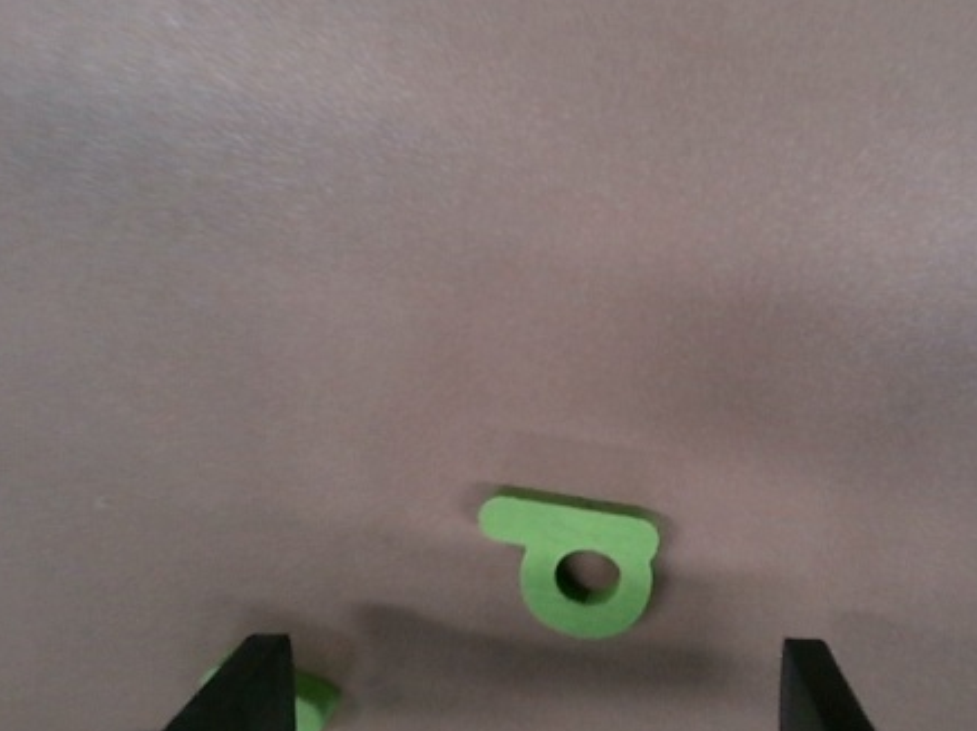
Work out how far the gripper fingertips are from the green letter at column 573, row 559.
Distance from the claw tips to the green letter at column 573, row 559 is estimated at 1.0 inches.
